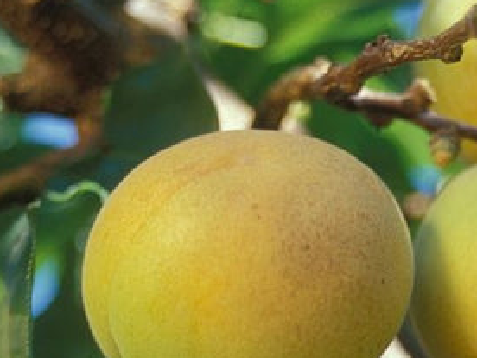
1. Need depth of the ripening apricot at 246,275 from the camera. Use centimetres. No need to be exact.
27 centimetres.
